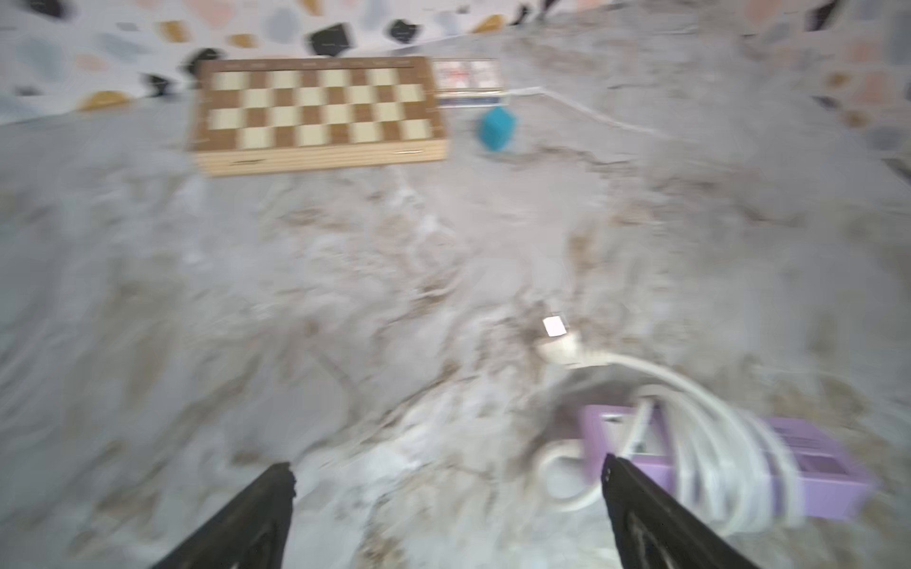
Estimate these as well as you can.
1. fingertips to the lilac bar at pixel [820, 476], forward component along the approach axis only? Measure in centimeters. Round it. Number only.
6
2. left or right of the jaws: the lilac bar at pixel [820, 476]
right
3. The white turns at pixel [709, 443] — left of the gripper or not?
No.
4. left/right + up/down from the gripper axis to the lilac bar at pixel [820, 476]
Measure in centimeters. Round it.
right by 22 and down by 9
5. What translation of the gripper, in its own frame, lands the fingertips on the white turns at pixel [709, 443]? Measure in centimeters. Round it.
right by 16, down by 8 and forward by 8
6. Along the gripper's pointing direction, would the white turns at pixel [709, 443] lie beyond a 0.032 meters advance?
Yes.
